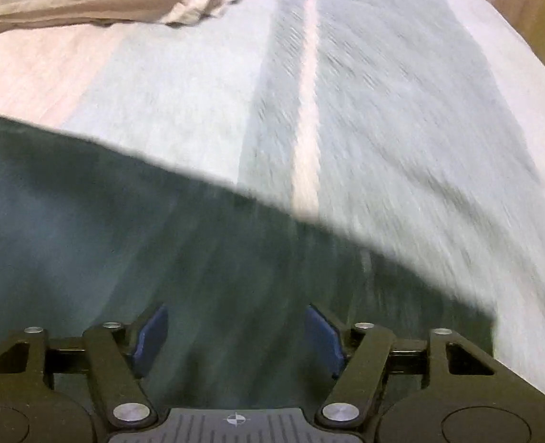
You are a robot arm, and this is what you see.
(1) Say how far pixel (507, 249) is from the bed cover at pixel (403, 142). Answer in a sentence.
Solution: The direct distance between pixel (507, 249) and the bed cover at pixel (403, 142) works out to 16.2 cm.
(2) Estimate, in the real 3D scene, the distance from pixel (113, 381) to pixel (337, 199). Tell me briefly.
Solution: Pixel (113, 381) and pixel (337, 199) sit about 27.5 cm from each other.
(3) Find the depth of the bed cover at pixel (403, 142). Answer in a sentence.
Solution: The estimated depth of the bed cover at pixel (403, 142) from the camera is 36.9 cm.
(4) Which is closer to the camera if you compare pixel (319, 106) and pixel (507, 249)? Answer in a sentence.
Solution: Of pixel (319, 106) and pixel (507, 249), the lower depth value goes to pixel (507, 249).
